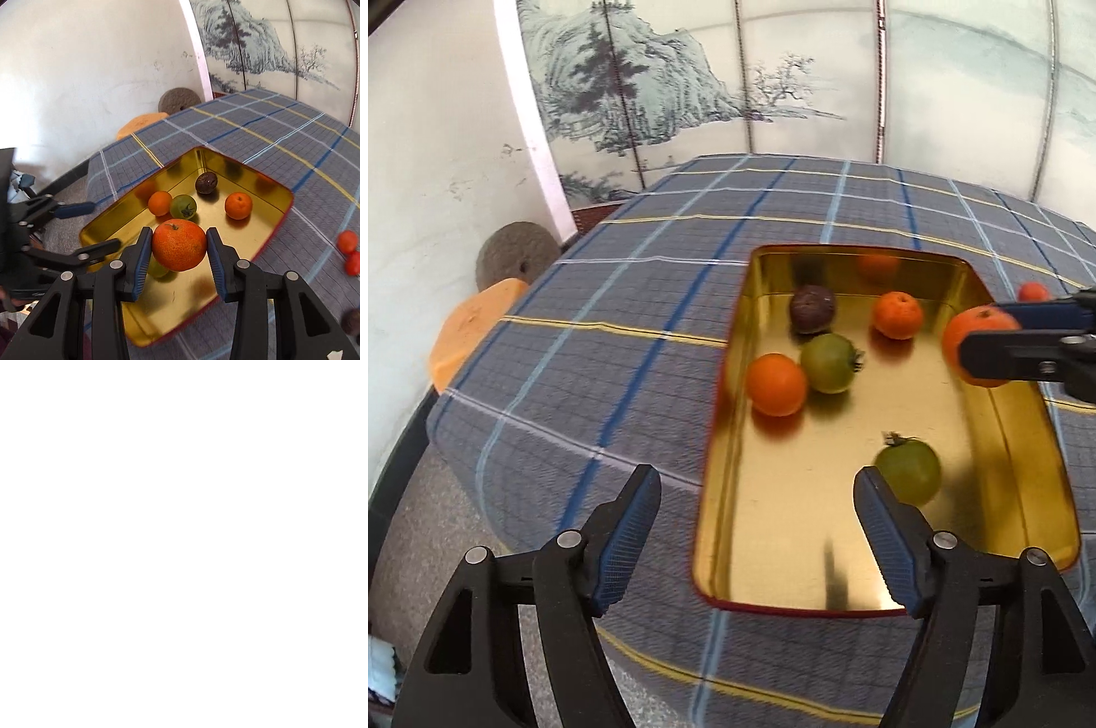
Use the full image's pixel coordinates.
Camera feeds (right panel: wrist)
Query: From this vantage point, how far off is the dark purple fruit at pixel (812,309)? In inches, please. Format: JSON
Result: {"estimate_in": 9.4}
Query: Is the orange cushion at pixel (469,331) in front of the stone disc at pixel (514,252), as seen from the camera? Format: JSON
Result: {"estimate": true}
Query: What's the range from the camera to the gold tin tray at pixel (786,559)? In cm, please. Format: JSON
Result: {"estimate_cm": 15.1}
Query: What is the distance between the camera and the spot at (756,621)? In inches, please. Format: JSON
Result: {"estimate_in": 5.3}
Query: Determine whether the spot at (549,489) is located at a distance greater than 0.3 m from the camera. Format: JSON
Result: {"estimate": false}
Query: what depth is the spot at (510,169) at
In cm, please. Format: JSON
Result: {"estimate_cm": 119.0}
